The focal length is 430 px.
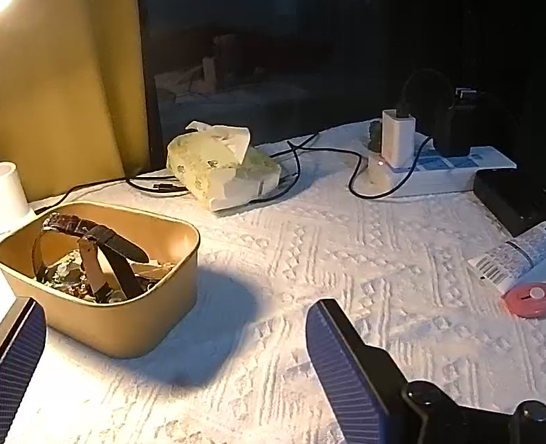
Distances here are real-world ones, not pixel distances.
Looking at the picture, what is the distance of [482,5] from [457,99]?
20.57 inches

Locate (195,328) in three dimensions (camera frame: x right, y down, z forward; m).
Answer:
(-0.054, 0.078, 0.303)

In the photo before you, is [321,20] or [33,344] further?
[321,20]

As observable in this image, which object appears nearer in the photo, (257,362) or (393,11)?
(257,362)

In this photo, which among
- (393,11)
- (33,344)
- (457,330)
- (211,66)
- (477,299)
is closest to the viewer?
(33,344)

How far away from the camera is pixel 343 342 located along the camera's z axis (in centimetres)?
9.9

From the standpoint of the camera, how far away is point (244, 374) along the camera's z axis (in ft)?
0.867

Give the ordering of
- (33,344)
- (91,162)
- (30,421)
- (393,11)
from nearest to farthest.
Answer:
(33,344)
(30,421)
(91,162)
(393,11)

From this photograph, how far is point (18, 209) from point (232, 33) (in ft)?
1.245

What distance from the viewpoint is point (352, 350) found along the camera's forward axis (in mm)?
96

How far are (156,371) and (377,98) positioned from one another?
62.8 centimetres

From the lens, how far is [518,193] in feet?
1.322

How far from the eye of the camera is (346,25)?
0.685 metres

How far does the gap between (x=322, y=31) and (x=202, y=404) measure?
610 mm

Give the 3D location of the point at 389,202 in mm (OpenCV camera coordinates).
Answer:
(130, -19, 459)

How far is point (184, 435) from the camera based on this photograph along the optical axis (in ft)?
0.728

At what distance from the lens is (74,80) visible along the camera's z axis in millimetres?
438

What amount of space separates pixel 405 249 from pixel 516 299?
118 mm

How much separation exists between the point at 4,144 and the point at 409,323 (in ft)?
1.594

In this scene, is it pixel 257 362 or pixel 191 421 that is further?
pixel 257 362

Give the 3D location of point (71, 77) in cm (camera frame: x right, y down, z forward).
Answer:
(-22.9, -16.9, 43.4)

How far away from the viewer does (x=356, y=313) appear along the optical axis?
0.307 meters

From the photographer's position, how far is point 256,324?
0.306 m
